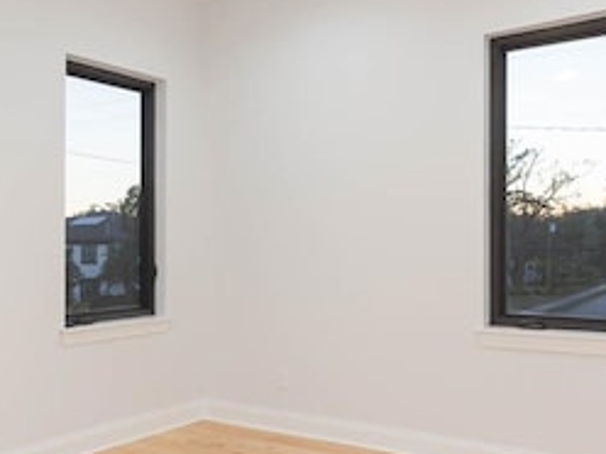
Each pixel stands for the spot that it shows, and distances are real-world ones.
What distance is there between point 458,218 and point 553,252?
49 cm

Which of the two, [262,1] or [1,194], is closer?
[1,194]

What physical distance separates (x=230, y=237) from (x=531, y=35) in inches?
83.8

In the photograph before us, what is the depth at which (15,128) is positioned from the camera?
358cm

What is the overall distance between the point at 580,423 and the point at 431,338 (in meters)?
0.81

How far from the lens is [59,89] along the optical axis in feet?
12.6

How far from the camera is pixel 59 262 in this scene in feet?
12.5

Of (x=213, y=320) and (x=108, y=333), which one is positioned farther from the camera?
(x=213, y=320)

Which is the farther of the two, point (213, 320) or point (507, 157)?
point (213, 320)

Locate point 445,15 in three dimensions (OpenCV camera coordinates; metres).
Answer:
(0.74, -1.12, 4.07)

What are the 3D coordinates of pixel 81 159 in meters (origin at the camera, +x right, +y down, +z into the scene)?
(-1.31, -0.39, 4.16)

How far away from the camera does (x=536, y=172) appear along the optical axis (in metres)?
3.97

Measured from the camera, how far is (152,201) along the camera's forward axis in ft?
15.2

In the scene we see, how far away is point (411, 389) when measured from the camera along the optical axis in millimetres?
4097

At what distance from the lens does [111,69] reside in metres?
4.27

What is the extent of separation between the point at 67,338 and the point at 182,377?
1021mm

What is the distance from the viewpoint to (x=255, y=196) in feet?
15.4

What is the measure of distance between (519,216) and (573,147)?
0.42 metres

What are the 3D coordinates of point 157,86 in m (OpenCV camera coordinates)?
(-0.95, -0.90, 4.64)

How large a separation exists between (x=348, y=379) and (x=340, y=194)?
109 cm

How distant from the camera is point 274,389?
4578 millimetres
